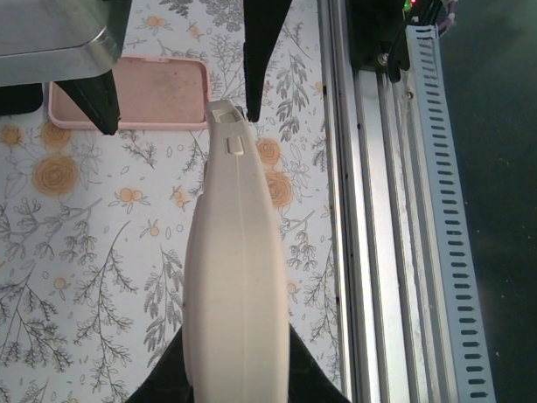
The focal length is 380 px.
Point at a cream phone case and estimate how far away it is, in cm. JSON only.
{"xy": [238, 246], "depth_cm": 7.0}
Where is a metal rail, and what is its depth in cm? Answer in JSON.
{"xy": [372, 246], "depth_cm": 37.7}
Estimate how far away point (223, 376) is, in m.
0.06
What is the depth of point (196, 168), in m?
0.37
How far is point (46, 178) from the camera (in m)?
0.34
